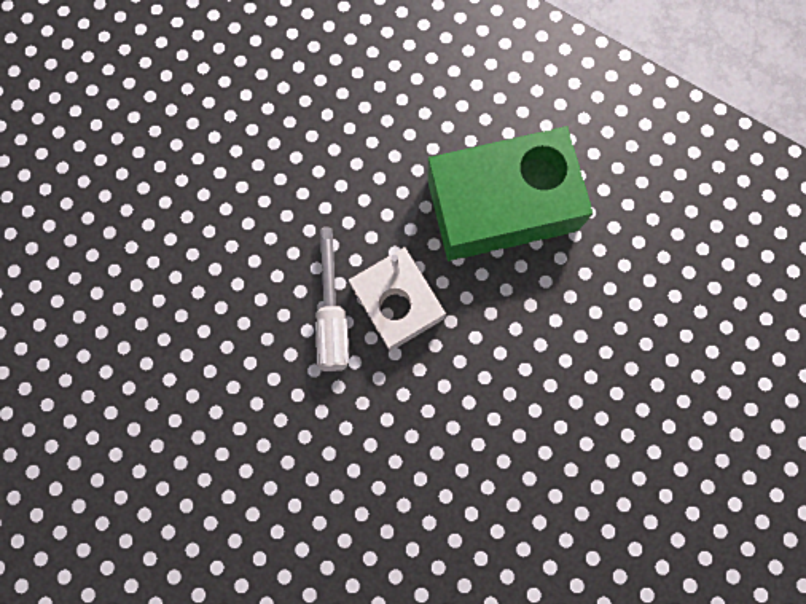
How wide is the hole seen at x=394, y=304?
2.5 centimetres
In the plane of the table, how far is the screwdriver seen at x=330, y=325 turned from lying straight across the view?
86 deg
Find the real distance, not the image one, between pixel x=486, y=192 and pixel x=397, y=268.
8.9 centimetres
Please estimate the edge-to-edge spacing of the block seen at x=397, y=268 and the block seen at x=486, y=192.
2.7 centimetres
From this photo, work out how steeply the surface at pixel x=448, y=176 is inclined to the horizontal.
0 deg
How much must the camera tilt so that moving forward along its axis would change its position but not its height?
80 deg
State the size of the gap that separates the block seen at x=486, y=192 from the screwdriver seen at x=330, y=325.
8.5 centimetres
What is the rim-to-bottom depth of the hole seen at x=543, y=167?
2.6 centimetres
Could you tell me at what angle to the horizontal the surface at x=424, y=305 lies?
0 deg
